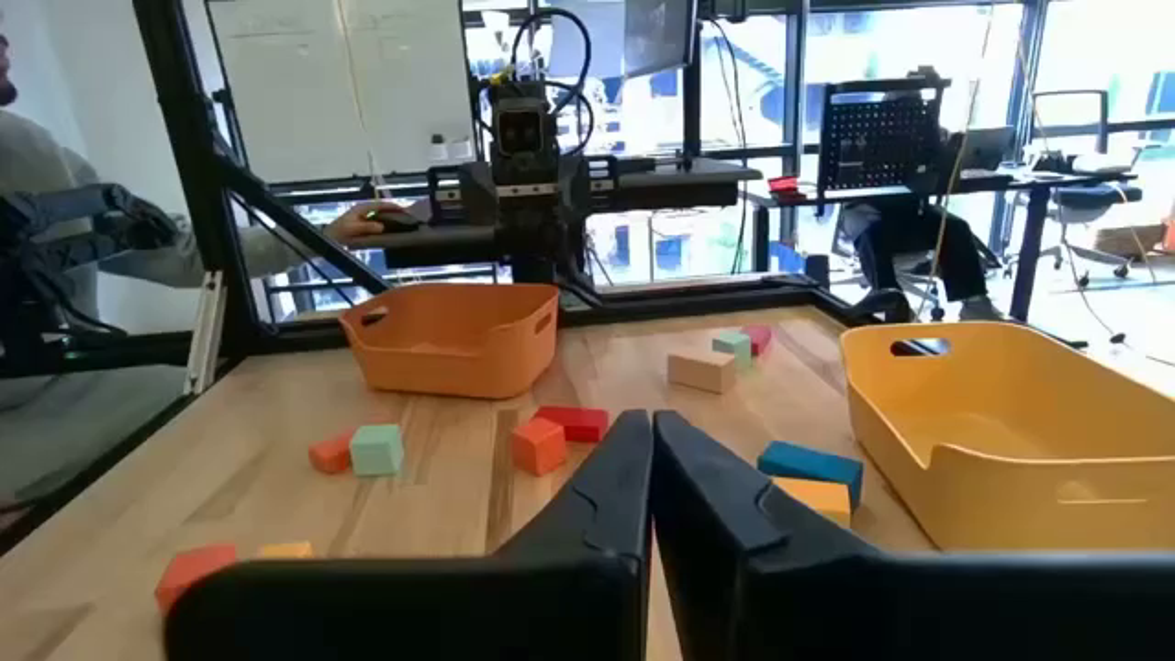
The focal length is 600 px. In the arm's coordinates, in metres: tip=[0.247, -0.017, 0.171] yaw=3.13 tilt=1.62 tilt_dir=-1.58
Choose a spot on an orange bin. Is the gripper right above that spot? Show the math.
Orange bin: at (496, 338)
Going straight down, the gripper lands: below the image
Offset right in the image ≈ -0.110 m
Offset up in the image ≈ 0.412 m
Image right, in the arm's axes = (cos(yaw), sin(yaw)) = (cos(3.13), sin(3.13)) = (-1.000, 0.012)
Image up, in the arm's axes = (-sin(yaw), cos(yaw)) = (-0.012, -1.000)
Move = offset right × image right + offset up × image up = -0.110 × (-1.000, 0.012) + 0.412 × (-0.012, -1.000) = (0.105, -0.413) m
Target = tip + move = (0.247, -0.017) + (0.105, -0.413) = (0.352, -0.430) m
Distance to move = √(0.105² + (-0.413)²) = 0.426 m
Lined up (within 0.02 m)? 0.426 ≥ 0.02, so no
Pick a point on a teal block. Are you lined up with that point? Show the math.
Teal block: at (377, 447)
Going straight down, the gripper lands: below the image
Offset right in the image ≈ -0.186 m
Offset up in the image ≈ 0.301 m
Image right, in the arm's axes = (cos(yaw), sin(yaw)) = (cos(3.13), sin(3.13)) = (-1.000, 0.012)
Image up, in the arm's axes = (-sin(yaw), cos(yaw)) = (-0.012, -1.000)
Move = offset right × image right + offset up × image up = -0.186 × (-1.000, 0.012) + 0.301 × (-0.012, -1.000) = (0.182, -0.303) m
Target = tip + move = (0.247, -0.017) + (0.182, -0.303) = (0.429, -0.320) m
Distance to move = √(0.182² + (-0.303)²) = 0.353 m
Lined up (within 0.02 m)? 0.353 ≥ 0.02, so no
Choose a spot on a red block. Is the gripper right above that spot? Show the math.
Red block: at (584, 421)
Going straight down, the gripper lands: below the image
Offset right in the image ≈ -0.031 m
Offset up in the image ≈ 0.345 m
Image right, in the arm's axes = (cos(yaw), sin(yaw)) = (cos(3.13), sin(3.13)) = (-1.000, 0.012)
Image up, in the arm's axes = (-sin(yaw), cos(yaw)) = (-0.012, -1.000)
Move = offset right × image right + offset up × image up = -0.031 × (-1.000, 0.012) + 0.345 × (-0.012, -1.000) = (0.027, -0.345) m
Target = tip + move = (0.247, -0.017) + (0.027, -0.345) = (0.274, -0.362) m
Distance to move = √(0.027² + (-0.345)²) = 0.346 m
Lined up (within 0.02 m)? 0.346 ≥ 0.02, so no
